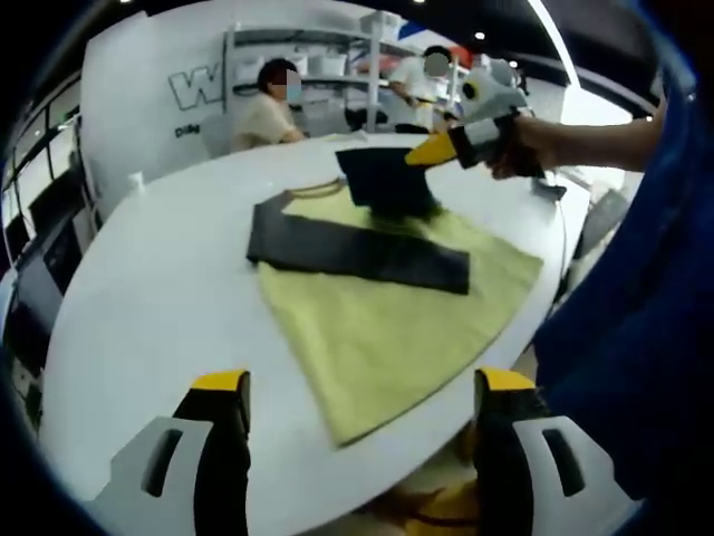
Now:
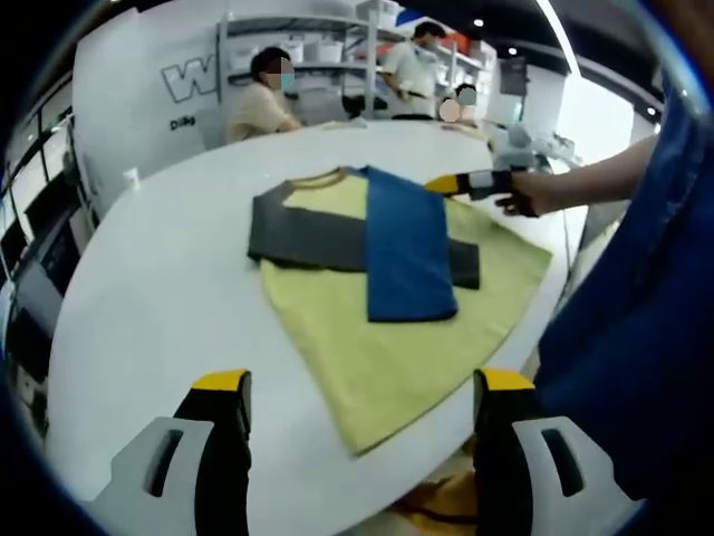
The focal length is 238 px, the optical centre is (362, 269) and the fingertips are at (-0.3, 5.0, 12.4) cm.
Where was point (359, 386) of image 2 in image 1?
[348, 383]
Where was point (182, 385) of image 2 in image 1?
[178, 382]
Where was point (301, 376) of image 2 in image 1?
[293, 373]
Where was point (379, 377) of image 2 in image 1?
[368, 375]
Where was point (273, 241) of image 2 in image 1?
[272, 245]
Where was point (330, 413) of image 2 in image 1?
[318, 408]
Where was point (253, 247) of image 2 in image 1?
[252, 250]
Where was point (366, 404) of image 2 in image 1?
[353, 400]
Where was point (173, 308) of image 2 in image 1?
[173, 307]
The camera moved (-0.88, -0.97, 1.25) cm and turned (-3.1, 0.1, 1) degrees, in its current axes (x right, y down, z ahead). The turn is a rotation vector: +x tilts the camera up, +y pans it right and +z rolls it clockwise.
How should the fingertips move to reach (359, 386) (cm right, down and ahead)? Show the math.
Same point in image 1: (348, 383)
Lens distortion: too large to triangulate
Depth by eye ~ 16.8 cm
Right of the camera ~ -0.2 cm
Down from the camera ~ 9.1 cm
From the fingertips = (right, down, depth) - fingertips = (-0.2, 9.1, 16.8) - (-0.3, 5.0, 12.4) = (0.1, 4.1, 4.4) cm
Between the fingers? no
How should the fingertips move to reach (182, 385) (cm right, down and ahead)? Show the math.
Same point in image 1: (178, 382)
Lens distortion: too large to triangulate
Depth by eye ~ 15.0 cm
Right of the camera ~ -16.4 cm
Down from the camera ~ 10.6 cm
From the fingertips = (right, down, depth) - fingertips = (-16.4, 10.6, 15.0) - (-0.3, 5.0, 12.4) = (-16.1, 5.6, 2.6) cm
Between the fingers? no
